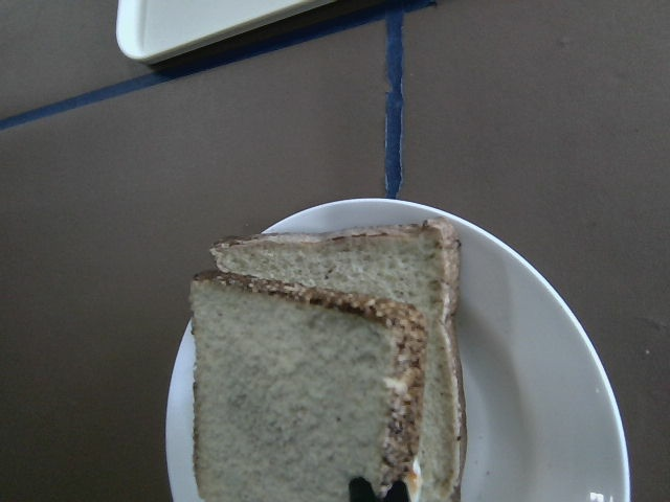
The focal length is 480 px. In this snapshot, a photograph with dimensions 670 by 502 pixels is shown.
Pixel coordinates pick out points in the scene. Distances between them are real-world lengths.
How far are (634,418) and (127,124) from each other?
35.7 centimetres

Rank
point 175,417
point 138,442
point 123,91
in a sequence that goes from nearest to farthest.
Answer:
point 175,417 < point 138,442 < point 123,91

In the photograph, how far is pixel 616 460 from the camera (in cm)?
16.8

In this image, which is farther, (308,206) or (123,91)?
(123,91)

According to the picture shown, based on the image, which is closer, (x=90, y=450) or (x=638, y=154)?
(x=638, y=154)

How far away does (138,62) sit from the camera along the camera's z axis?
0.363 m

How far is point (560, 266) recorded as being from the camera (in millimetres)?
207

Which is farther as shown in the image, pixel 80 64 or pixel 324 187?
pixel 80 64

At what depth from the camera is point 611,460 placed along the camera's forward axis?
0.556 ft

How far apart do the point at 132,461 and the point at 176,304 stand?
10.2 centimetres

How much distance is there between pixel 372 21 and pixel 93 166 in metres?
0.236

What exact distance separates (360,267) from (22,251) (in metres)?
0.332

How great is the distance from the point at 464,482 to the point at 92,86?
0.384 m

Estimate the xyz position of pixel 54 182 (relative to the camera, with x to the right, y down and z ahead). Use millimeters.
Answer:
(-227, -54, 390)

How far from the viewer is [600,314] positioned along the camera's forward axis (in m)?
0.198

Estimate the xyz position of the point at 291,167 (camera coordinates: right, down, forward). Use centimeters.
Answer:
(-2.6, -4.8, 28.2)

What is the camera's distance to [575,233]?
0.679 feet

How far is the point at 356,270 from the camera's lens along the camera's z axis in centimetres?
20.0

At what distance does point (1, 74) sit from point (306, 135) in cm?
36.4

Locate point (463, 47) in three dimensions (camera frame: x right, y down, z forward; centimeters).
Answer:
(6.4, -10.2, 24.5)

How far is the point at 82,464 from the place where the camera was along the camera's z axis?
32.6 centimetres

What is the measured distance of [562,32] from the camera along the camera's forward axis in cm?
22.3

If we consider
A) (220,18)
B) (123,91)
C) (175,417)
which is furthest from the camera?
(123,91)
